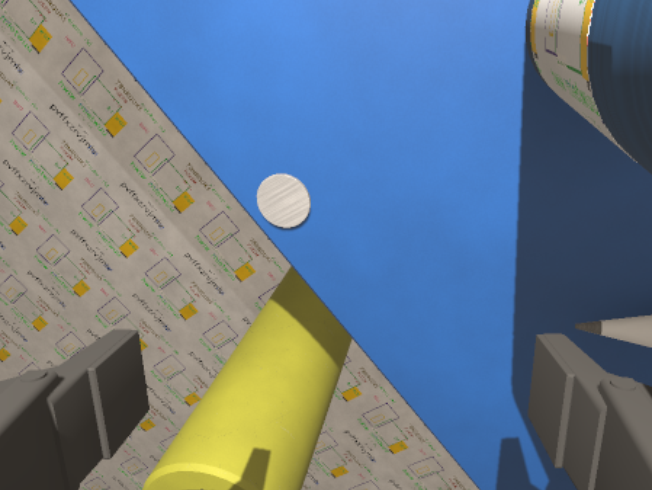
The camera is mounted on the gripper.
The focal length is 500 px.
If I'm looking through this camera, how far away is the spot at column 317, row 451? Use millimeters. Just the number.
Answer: 1265
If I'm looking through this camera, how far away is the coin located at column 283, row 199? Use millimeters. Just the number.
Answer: 216
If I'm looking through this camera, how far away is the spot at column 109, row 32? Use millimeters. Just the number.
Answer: 207
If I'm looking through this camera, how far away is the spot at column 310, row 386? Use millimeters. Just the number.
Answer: 359
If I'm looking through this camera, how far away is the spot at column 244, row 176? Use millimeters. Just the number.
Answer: 218
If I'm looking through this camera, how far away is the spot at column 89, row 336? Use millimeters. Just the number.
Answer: 1282
